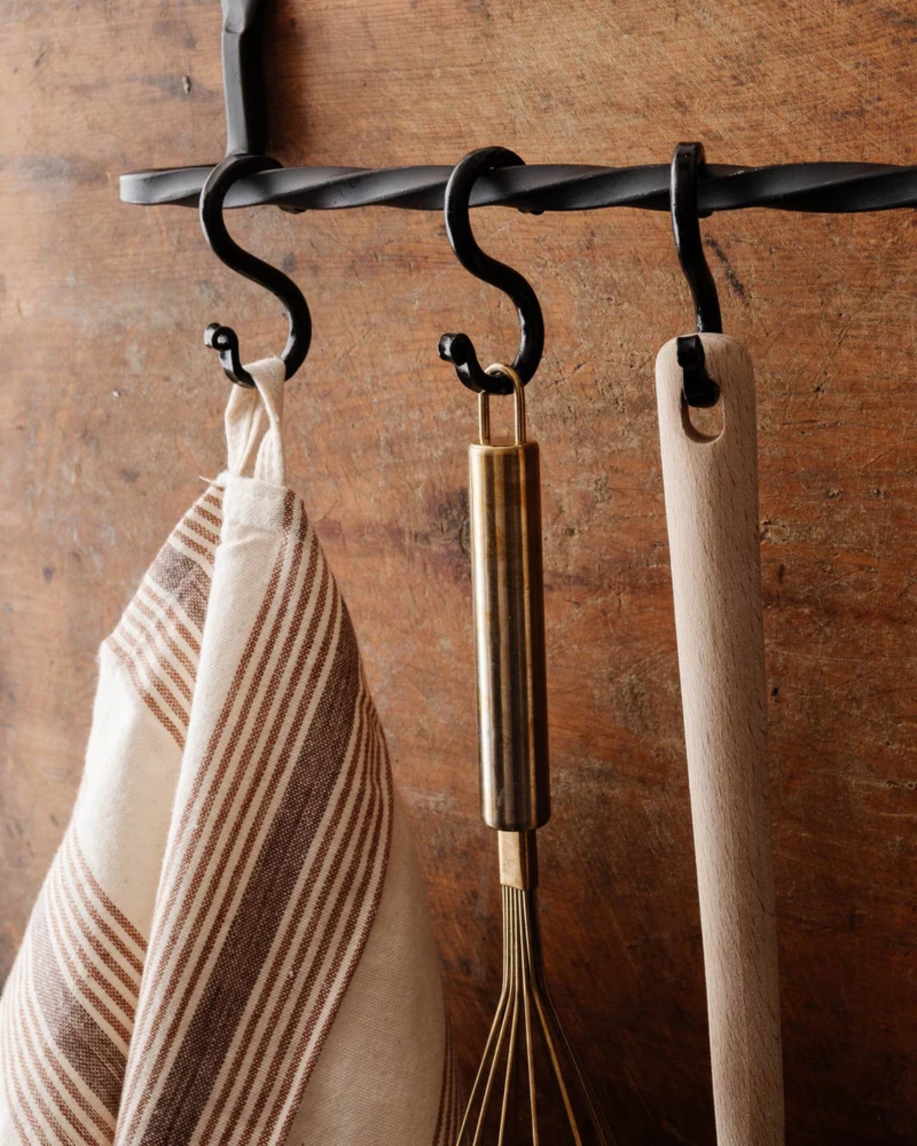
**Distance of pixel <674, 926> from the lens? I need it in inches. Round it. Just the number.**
24

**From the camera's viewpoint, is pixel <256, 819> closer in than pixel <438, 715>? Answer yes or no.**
yes

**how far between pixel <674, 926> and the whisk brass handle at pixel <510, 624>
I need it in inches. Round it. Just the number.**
7

